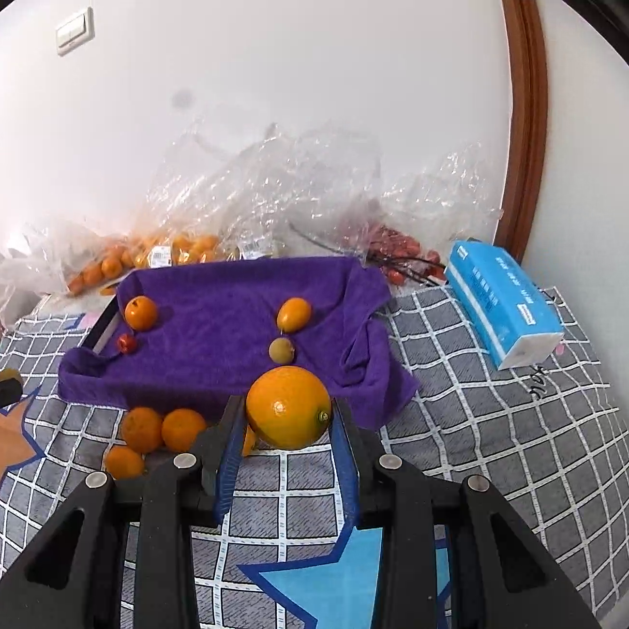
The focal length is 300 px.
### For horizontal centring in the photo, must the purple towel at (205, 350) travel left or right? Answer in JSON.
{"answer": "right"}

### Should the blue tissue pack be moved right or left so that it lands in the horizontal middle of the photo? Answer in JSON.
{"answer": "left"}

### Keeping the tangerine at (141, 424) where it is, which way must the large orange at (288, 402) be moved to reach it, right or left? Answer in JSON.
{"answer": "left"}

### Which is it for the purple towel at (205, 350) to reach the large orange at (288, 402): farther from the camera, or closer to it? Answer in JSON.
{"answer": "closer"}

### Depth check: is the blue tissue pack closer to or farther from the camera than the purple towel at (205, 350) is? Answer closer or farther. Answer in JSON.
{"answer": "closer"}

